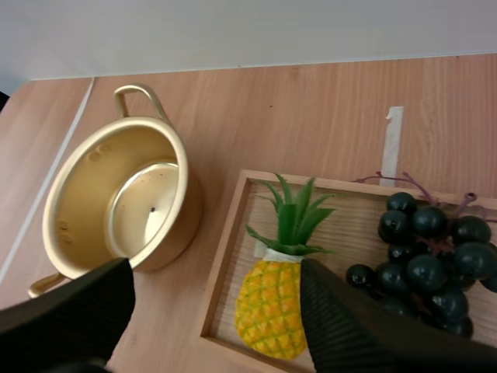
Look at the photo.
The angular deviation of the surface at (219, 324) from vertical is 88 deg.
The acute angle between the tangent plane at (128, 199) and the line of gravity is 79 deg.
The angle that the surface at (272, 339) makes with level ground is 25 deg.
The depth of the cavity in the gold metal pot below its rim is 2.9 inches.
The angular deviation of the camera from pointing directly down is 31 deg.
